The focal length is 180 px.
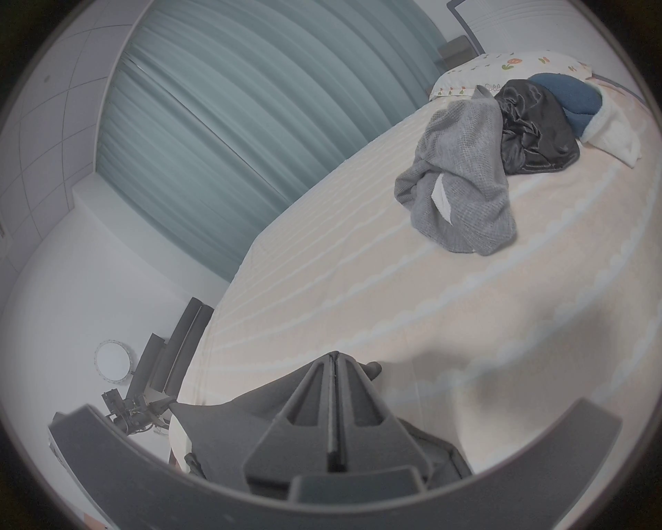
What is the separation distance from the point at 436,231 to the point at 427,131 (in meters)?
0.139

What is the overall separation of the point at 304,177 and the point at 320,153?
225mm

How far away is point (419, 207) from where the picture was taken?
0.223 m

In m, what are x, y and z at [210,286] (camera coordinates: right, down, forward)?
(-1.702, 0.296, 2.225)

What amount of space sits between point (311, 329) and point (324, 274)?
0.368ft

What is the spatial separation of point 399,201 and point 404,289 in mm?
178

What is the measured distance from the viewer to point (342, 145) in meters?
1.071

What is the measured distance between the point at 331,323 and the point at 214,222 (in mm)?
1934

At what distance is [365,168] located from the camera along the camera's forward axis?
605 millimetres

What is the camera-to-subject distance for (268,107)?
915 mm

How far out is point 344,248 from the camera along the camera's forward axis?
1.172 feet

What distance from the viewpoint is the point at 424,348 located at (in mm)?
151

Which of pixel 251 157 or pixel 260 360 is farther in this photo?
pixel 251 157

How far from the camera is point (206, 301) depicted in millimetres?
2104

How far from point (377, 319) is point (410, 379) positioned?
8.1 centimetres

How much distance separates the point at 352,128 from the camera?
0.990 meters

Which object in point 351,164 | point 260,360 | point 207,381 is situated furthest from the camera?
point 351,164

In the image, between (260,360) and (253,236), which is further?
(253,236)

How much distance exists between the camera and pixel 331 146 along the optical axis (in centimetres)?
108.3

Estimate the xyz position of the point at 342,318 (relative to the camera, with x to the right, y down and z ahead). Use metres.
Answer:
(0.015, 0.076, 0.249)

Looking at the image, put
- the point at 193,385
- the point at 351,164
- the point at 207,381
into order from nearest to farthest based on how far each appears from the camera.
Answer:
the point at 207,381
the point at 193,385
the point at 351,164

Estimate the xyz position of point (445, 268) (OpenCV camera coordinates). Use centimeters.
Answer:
(13.2, 0.4, 18.4)

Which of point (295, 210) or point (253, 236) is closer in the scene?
point (295, 210)
